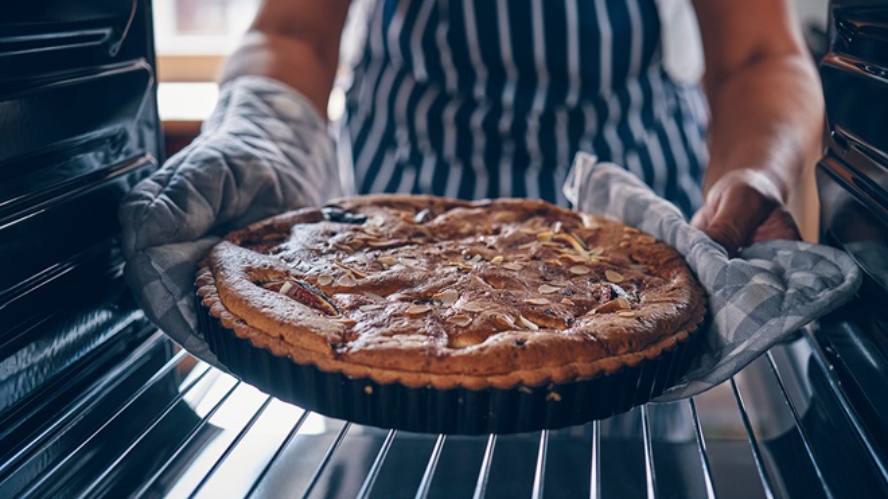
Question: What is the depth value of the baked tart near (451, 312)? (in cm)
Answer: It's 70.5cm away.

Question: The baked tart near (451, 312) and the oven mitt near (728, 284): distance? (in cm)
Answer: About 16.4cm apart.

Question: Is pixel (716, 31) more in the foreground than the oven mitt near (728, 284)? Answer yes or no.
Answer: no

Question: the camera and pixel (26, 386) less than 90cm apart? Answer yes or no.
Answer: yes

